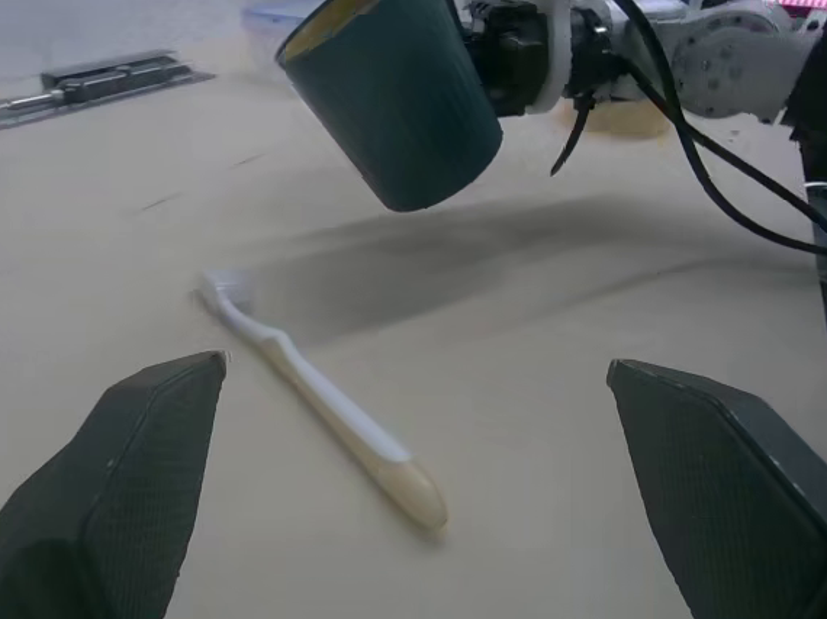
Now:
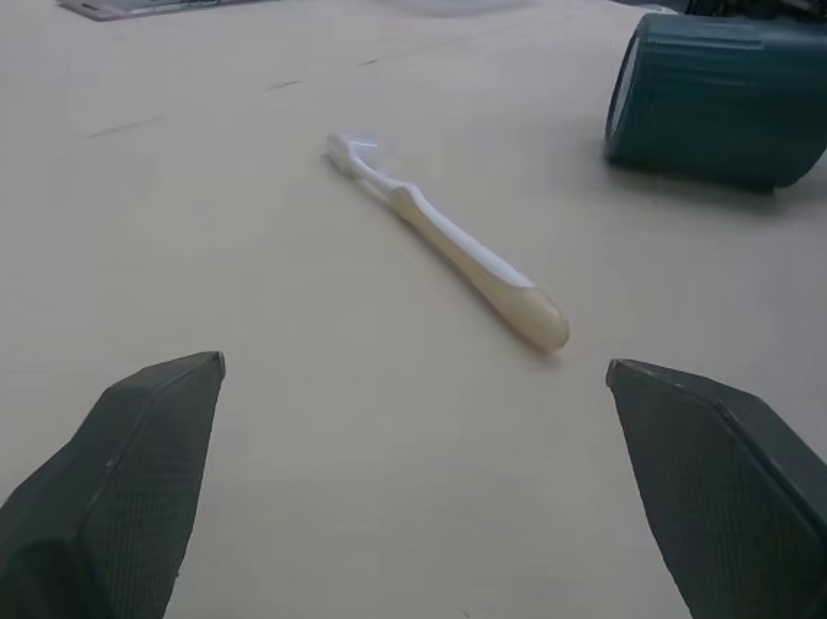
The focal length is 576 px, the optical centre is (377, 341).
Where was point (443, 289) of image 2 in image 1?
[314, 439]
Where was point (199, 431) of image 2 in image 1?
on the gripper
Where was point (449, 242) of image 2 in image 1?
[316, 388]
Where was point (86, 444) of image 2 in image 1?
on the gripper
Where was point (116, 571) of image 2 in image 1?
on the gripper
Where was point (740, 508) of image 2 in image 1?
on the gripper
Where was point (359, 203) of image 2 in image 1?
[229, 344]
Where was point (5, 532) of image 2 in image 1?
on the gripper
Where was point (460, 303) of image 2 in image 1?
[331, 454]
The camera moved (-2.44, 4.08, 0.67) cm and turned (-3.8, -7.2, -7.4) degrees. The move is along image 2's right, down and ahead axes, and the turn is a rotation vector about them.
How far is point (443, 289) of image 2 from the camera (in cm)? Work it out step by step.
Same point in image 1: (314, 439)
Lens distortion: small
With the camera's turn undone = (314, 439) rotated by (3.8, 7.2, 7.4) degrees = (377, 395)
Parallax in y = 395 - 289 = 106 px
Pixels from centre = 395 - 341 = 54 px
Depth = (focal length × move down - pixels from centre × move ahead) / parallax = (576 × 4.08 - 54 × 0.67) / 106 = (2350.08 - 36.18) / 106 = 2313.9 / 106 = 21.8 cm
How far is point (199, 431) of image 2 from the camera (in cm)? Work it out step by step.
Same point in image 1: it moves with the camera, so can't triangulate
Estimated depth ≈ 9.1 cm
